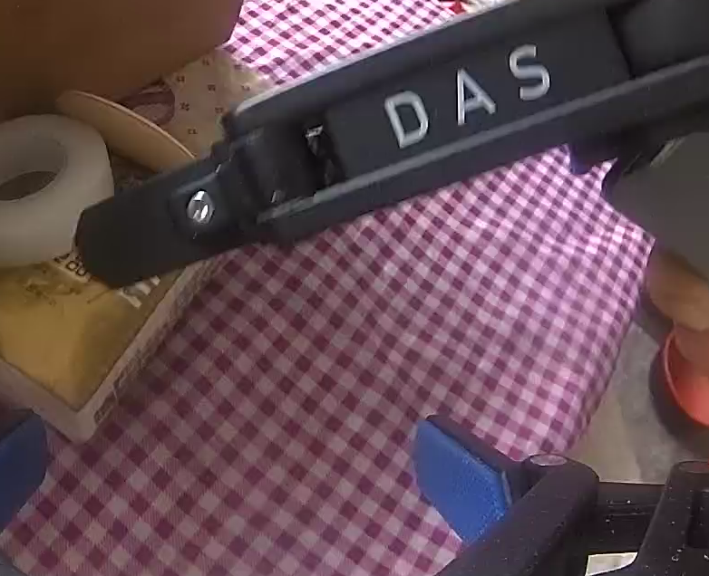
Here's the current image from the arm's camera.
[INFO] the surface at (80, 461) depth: 167 millimeters
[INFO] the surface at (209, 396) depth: 192 millimeters
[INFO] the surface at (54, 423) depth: 161 millimeters
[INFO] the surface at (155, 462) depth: 175 millimeters
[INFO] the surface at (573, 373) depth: 238 millimeters
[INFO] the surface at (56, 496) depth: 160 millimeters
